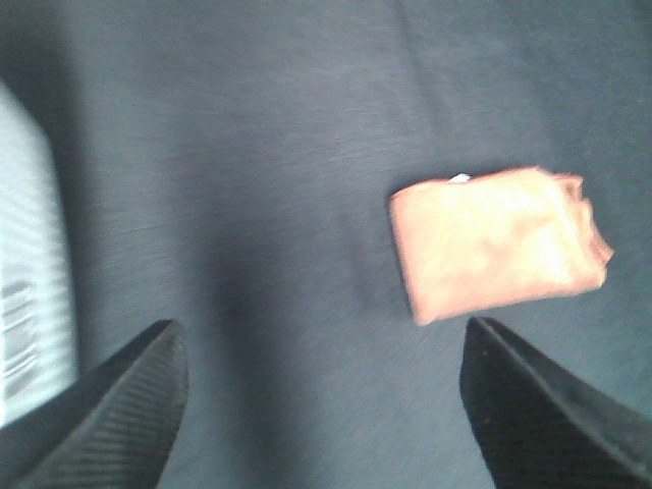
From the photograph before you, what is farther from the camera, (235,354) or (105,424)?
(235,354)

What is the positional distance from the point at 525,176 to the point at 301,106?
20.1 centimetres

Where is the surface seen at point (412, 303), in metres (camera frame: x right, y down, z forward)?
(0.074, 0.068, 0.422)

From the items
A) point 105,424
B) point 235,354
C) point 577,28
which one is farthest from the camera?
point 577,28

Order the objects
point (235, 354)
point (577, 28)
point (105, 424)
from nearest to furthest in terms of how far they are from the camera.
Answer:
1. point (105, 424)
2. point (235, 354)
3. point (577, 28)

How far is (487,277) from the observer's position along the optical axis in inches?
15.45

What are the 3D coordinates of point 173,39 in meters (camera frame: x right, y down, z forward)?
(-0.128, -0.155, 0.430)

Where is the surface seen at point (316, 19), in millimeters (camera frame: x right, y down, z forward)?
(-7, -182, 453)

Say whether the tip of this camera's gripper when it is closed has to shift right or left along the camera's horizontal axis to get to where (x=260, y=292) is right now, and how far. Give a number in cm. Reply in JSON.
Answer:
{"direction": "left", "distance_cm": 5.1}

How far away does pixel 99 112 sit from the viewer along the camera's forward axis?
410mm

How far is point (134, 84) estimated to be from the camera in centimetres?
41.9

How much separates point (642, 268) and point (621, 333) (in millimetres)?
64

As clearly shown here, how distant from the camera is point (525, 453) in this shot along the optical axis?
91mm

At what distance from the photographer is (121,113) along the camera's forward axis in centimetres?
41.3

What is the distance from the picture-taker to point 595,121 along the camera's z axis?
0.479 metres

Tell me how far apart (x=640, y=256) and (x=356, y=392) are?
0.288m

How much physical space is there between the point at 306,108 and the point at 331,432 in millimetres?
268

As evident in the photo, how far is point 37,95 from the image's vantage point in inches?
15.88

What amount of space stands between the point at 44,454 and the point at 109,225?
355mm

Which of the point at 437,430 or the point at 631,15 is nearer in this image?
the point at 437,430

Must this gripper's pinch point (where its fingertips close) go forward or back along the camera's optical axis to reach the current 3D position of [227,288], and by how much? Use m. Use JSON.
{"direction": "forward", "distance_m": 0.280}

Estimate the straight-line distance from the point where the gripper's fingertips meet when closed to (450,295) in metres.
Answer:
0.292

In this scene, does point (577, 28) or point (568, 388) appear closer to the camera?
point (568, 388)

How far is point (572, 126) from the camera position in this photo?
475 mm

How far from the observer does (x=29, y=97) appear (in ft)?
1.318

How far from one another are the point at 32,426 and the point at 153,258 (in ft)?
1.098

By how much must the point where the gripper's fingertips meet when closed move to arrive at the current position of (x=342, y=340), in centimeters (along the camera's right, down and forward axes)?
(1.5, 6.5, 28.7)
